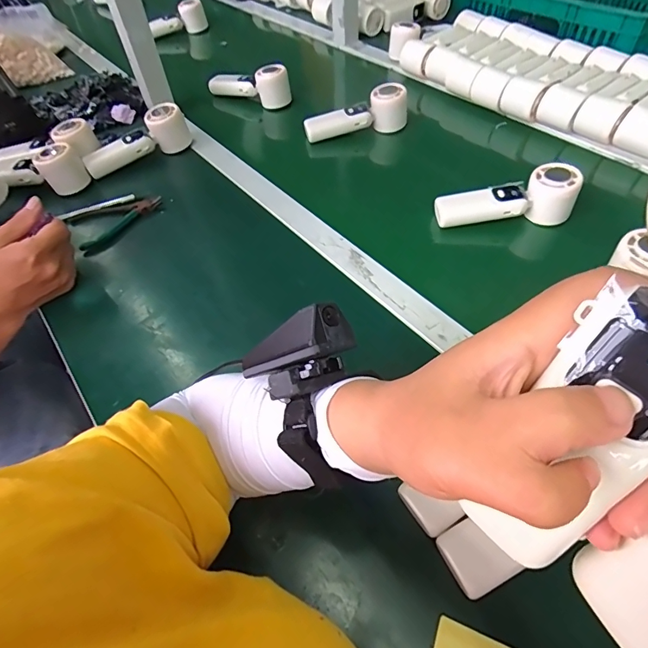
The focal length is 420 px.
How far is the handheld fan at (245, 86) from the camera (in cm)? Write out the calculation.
Endpoints: (210, 92), (288, 76)
Actual size ≈ 14.7 cm
Size in the image = √((288 − 210)² + (92 − 76)²) = 80 px
Distance from the camera = focal length × actual size / size in the image = 420 × 14.7 / 80 = 77.2 cm
